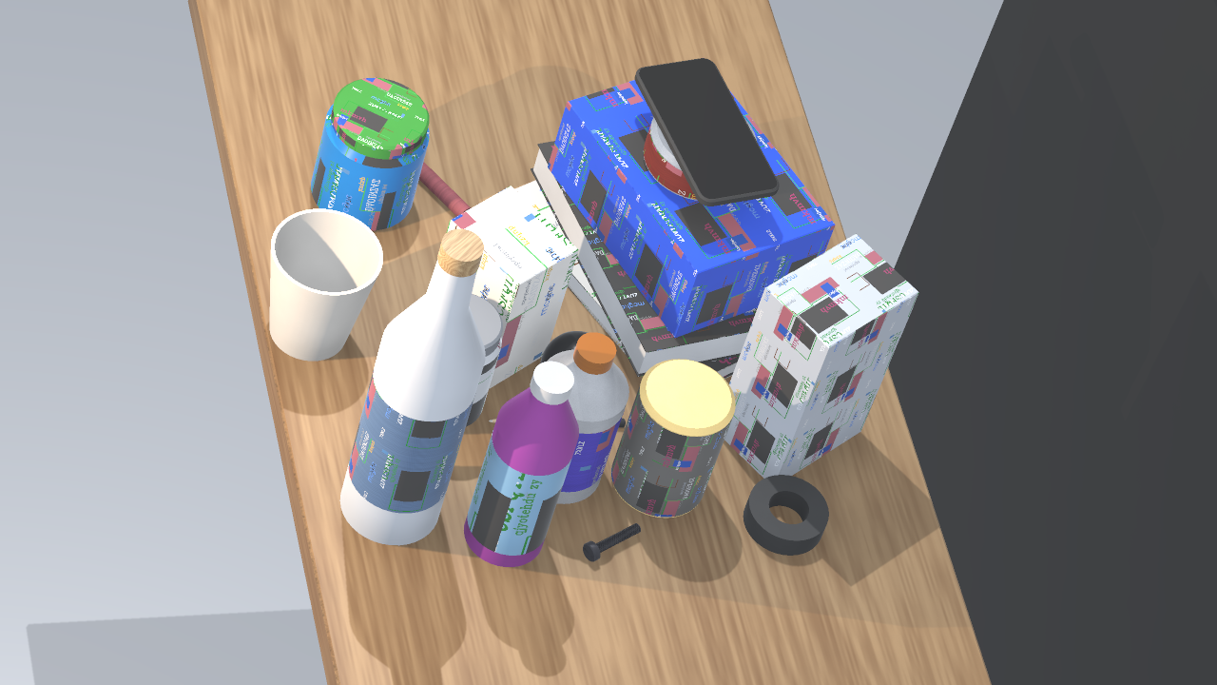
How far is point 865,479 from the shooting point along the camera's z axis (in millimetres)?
3087

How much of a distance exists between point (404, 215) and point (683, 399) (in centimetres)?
32.6

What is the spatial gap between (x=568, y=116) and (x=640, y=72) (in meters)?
0.072

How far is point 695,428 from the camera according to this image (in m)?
2.937

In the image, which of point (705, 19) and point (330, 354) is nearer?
point (330, 354)

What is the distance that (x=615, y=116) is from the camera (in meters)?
3.103

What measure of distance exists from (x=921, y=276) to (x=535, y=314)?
80.5 centimetres

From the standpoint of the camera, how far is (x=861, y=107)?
4545 millimetres

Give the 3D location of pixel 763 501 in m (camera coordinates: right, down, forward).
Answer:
(0.119, 0.122, 3.025)

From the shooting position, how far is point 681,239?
3.034 metres

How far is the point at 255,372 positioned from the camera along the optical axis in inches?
161.56

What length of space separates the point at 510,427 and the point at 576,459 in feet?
0.391

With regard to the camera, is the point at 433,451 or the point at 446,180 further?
the point at 446,180

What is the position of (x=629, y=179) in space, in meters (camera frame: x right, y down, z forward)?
(0.017, -0.127, 3.063)

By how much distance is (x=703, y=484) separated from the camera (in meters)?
3.003

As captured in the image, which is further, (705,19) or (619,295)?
(705,19)

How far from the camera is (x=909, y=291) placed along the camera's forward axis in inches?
117.56
